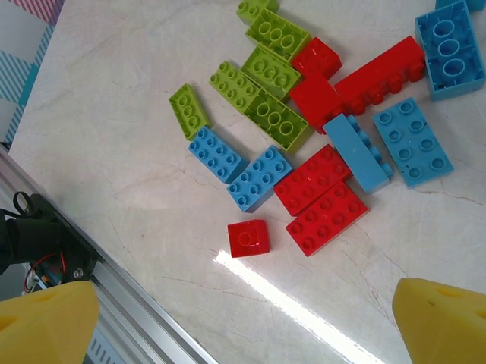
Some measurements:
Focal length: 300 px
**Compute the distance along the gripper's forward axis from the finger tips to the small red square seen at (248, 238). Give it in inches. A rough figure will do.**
6 in

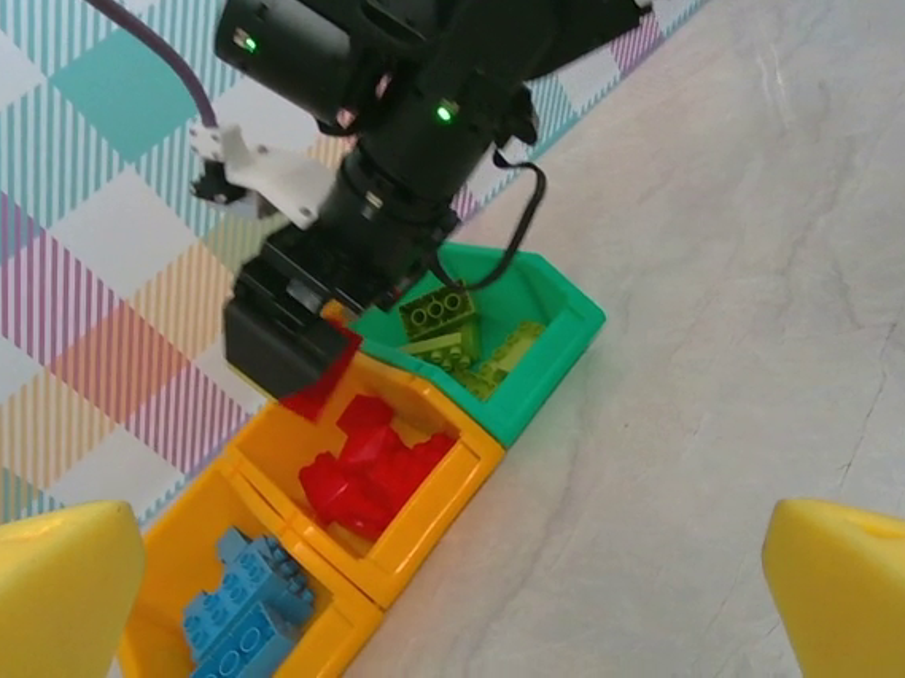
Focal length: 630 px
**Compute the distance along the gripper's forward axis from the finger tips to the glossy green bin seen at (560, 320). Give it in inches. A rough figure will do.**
13 in

